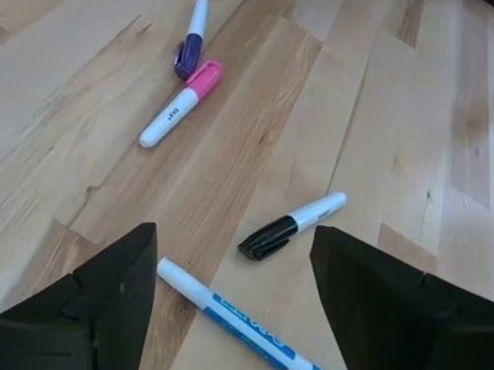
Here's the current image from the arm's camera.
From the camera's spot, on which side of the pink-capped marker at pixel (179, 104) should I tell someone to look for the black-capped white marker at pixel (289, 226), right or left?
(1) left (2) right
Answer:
2
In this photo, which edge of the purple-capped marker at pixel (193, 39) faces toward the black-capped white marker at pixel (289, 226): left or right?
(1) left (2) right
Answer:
2
